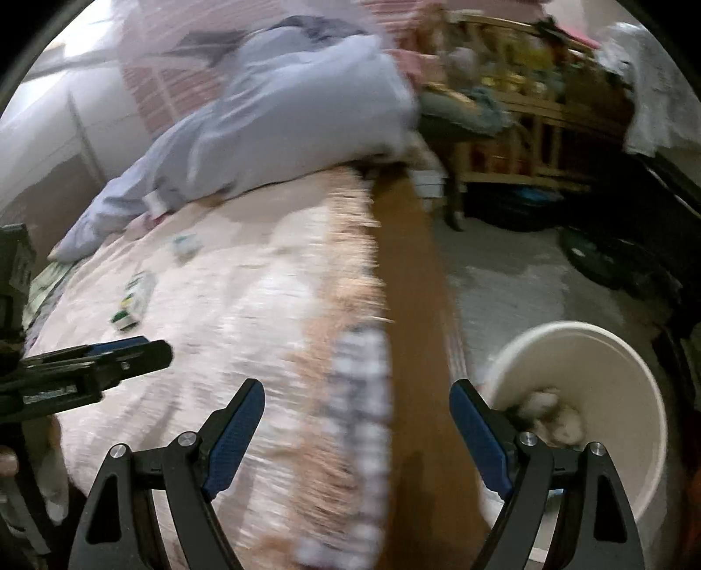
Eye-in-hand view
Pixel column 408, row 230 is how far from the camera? approximately 25.9 centimeters
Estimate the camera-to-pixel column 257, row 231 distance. approximately 32.4 centimeters
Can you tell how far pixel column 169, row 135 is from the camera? approximately 37.1 centimeters
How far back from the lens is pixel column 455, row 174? approximately 80.0 centimeters
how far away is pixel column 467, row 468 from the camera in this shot approximately 11.7 centimeters
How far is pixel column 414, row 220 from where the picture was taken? approximately 27.1 centimeters
